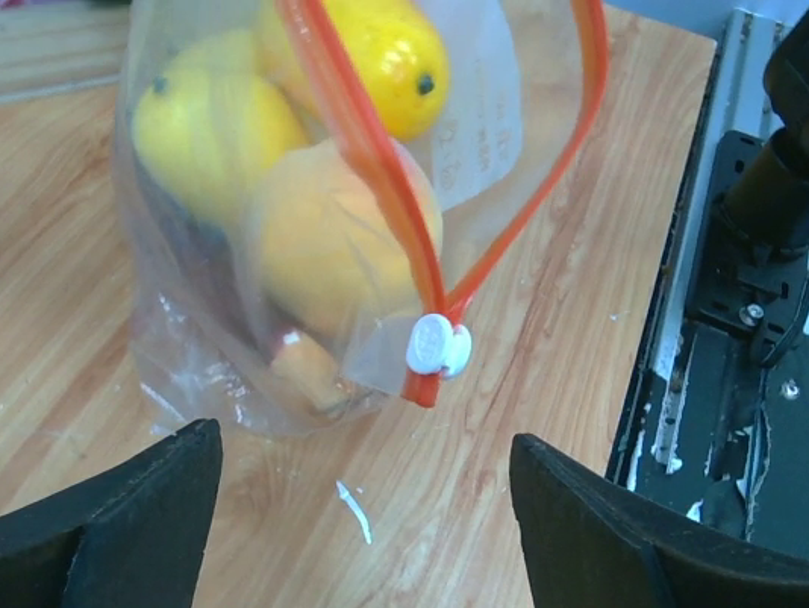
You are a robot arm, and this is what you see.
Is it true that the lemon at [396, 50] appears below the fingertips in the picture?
No.

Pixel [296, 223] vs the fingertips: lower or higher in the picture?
In the picture, pixel [296, 223] appears higher than the fingertips.

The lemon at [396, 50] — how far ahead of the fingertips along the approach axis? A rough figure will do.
It's 14 centimetres.

